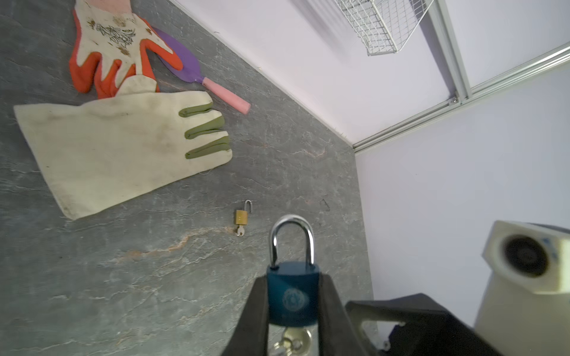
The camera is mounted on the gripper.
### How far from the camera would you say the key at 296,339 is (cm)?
6.2 cm from the camera.

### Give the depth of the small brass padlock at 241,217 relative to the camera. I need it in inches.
Approximately 14.8 in.

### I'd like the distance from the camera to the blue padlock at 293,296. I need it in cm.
8.1 cm or so.

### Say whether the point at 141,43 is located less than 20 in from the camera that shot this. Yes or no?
yes

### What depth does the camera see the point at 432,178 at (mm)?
Estimated at 667 mm.

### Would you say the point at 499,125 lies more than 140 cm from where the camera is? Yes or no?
no

